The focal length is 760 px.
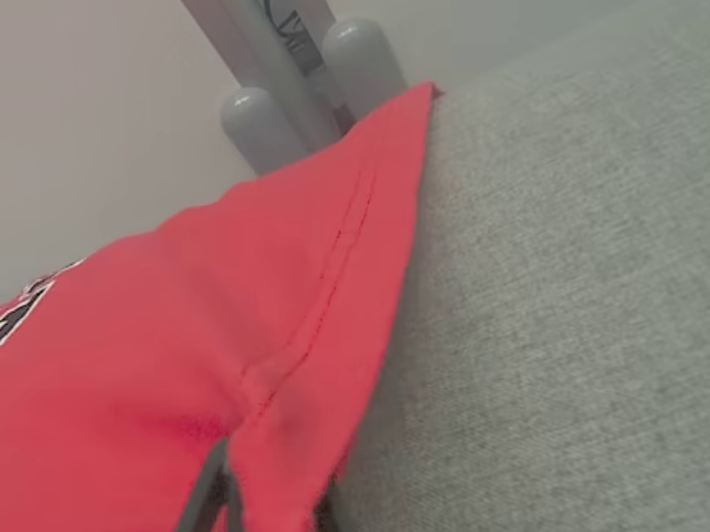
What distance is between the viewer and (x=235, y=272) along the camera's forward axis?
17.5cm

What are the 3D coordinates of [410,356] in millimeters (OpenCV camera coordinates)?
(12, 20, 166)

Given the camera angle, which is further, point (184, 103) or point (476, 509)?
point (184, 103)

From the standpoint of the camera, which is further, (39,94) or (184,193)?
(184,193)

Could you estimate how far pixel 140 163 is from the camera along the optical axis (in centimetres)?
50.5

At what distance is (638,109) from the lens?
0.625ft

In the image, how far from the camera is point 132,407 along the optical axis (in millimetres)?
155

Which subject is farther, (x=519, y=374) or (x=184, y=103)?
(x=184, y=103)

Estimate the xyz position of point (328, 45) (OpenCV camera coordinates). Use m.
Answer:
(-0.018, -0.128, 0.471)

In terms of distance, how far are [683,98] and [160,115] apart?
1.185 ft

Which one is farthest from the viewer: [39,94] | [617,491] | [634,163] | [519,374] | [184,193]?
[184,193]

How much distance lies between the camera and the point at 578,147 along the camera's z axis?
0.622 feet

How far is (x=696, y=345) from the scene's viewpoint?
14.1 cm

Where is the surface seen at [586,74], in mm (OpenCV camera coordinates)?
(57, -47, 209)

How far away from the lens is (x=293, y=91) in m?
0.475

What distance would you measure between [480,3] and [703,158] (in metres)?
0.328

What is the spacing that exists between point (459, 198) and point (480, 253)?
0.072ft

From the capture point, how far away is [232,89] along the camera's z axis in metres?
0.481

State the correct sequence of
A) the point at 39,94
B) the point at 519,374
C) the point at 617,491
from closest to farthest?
the point at 617,491
the point at 519,374
the point at 39,94

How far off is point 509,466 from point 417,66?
1.283 feet

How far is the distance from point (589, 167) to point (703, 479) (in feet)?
0.267

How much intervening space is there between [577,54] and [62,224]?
1.346 feet

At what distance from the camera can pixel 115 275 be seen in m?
0.200
